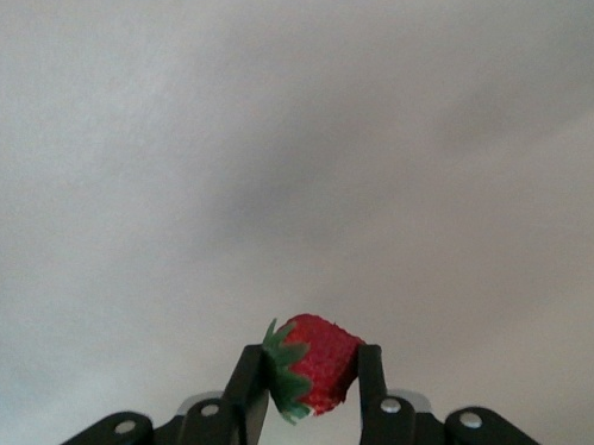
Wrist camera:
The strawberry measures 2.9 centimetres across.
